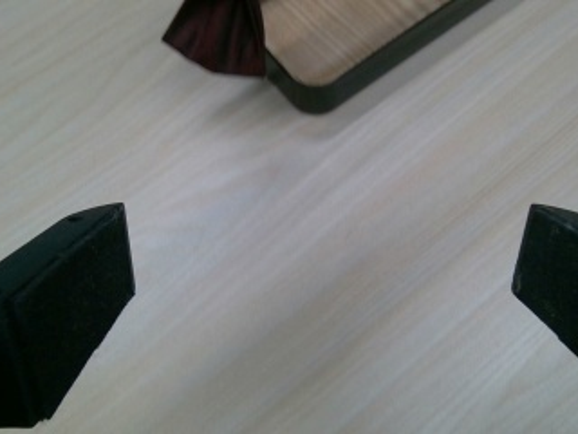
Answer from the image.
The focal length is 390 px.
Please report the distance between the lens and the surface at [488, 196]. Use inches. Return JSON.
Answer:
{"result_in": 8.7}
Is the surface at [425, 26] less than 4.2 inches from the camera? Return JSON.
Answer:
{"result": false}
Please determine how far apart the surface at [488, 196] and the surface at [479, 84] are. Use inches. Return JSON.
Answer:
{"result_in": 3.0}
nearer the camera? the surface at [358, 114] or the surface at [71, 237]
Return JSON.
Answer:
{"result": "surface at [71, 237]"}
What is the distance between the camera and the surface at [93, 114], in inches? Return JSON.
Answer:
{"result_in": 10.2}
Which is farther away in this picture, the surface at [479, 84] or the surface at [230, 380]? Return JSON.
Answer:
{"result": "surface at [479, 84]"}
